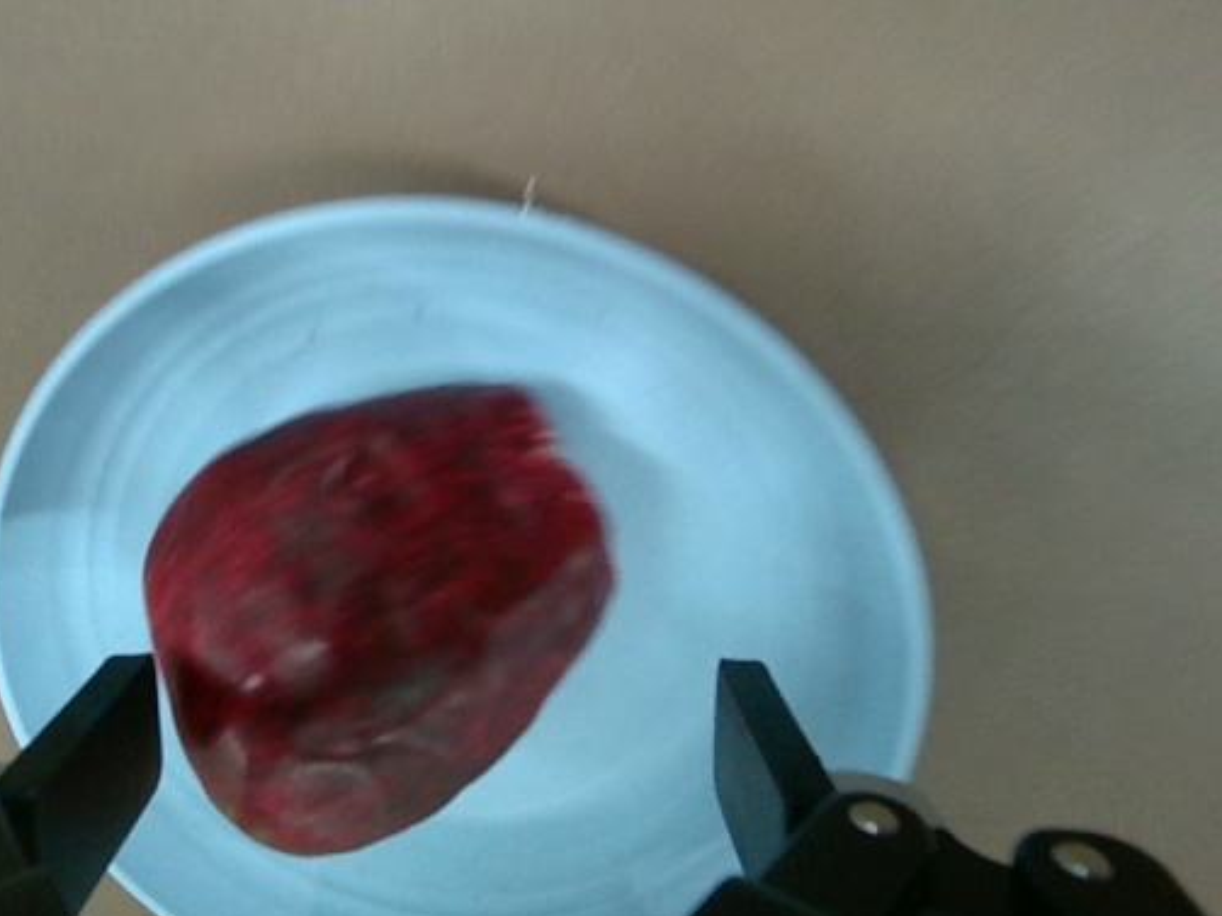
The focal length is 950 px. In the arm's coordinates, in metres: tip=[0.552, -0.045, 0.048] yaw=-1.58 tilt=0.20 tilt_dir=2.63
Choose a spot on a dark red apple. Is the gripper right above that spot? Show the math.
Dark red apple: pixel (377, 584)
Where the gripper would land: (437, 714)
Error right in the image ≈ -0.005 m
Error up in the image ≈ 0.033 m
Image right, in the arm's axes = (cos(yaw), sin(yaw)) = (cos(-1.58), sin(-1.58)) = (-0.009, -1.000)
Image up, in the arm's axes = (-sin(yaw), cos(yaw)) = (1.000, -0.009)
Move = error right · image right + error up · image up = -0.005 · (-0.009, -1.000) + 0.033 · (1.000, -0.009) = (0.033, 0.005) m
Goal = tip + move = (0.552, -0.045) + (0.033, 0.005) = (0.585, -0.040) m
Length of the move = √(0.033² + 0.005²) = 0.033 m
Lined up (within 0.02 m)? 0.033 ≥ 0.02, so no
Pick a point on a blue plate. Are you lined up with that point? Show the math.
Blue plate: pixel (756, 516)
Where the gripper would land: (437, 714)
Error right in the image ≈ 0.062 m
Error up in the image ≈ 0.019 m
Image right, in the arm's axes = (cos(yaw), sin(yaw)) = (cos(-1.58), sin(-1.58)) = (-0.009, -1.000)
Image up, in the arm's axes = (-sin(yaw), cos(yaw)) = (1.000, -0.009)
Move = error right · image right + error up · image up = 0.062 · (-0.009, -1.000) + 0.019 · (1.000, -0.009) = (0.018, -0.062) m
Goal = tip + move = (0.552, -0.045) + (0.018, -0.062) = (0.570, -0.107) m
Length of the move = √(0.018² + (-0.062)²) = 0.065 m
Lined up (within 0.02 m)? 0.065 ≥ 0.02, so no
